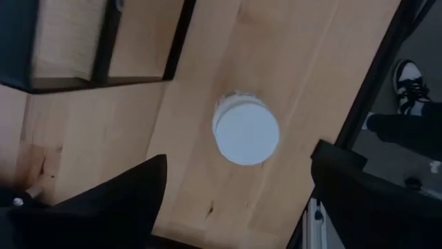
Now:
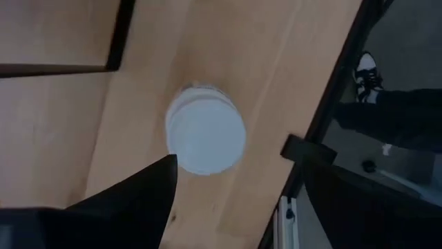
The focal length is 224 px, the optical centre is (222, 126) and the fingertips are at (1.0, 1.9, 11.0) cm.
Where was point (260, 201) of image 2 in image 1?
[291, 200]
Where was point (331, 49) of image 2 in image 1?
[362, 60]
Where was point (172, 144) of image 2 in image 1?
[219, 142]
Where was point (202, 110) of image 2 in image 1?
[244, 112]
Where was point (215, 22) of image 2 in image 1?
[253, 40]
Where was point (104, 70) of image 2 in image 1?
[161, 80]
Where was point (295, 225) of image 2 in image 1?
[323, 226]
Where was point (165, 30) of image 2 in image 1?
[211, 47]
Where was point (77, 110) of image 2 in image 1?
[138, 113]
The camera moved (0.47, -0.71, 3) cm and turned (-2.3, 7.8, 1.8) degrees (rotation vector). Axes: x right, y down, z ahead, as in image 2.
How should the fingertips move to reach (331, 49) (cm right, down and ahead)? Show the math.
Same point in image 1: (362, 60)
Lens distortion: small, but the point shifts too little to triangulate reliably
Estimated depth: about 22.1 cm
Right of the camera = (x - centre x) * depth / focal length = (331 - 222) * 22.1 / 224 = 10.8 cm
Down from the camera = (y - centre y) * depth / focal length = (49 - 126) * 22.1 / 224 = -7.6 cm
Offset = (right, down, depth) - fingertips = (10.8, -7.6, 22.1) - (1.0, 1.9, 11.0) = (9.8, -9.5, 11.1) cm
Would the fingertips close on that exact spot? no
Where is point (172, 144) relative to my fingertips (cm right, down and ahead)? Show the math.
Same point in image 1: (219, 142)
Lens distortion: small
With the camera's turn undone = (219, 142) rotated by (2.3, -7.8, -1.8) degrees = (189, 134)
Shift in x = 189 - 172 = 17 px
Pixels from centre = 189 - 222 = -33 px
Depth = (focal length * move right - pixels from centre * move ahead) / shift = (224 * 0.47 - (-33) * 3) / 17 = (105.28 - (-99)) / 17 = 204.28 / 17 = 12.0 cm
Right of the camera = (x - centre x) * depth / focal length = (172 - 222) * 12.0 / 224 = -2.7 cm
Down from the camera = (y - centre y) * depth / focal length = (144 - 126) * 12.0 / 224 = 1.0 cm
Offset = (right, down, depth) - fingertips = (-2.7, 1.0, 12.0) - (1.0, 1.9, 11.0) = (-3.7, -0.9, 1.0) cm
Would the fingertips close on that exact spot? maybe
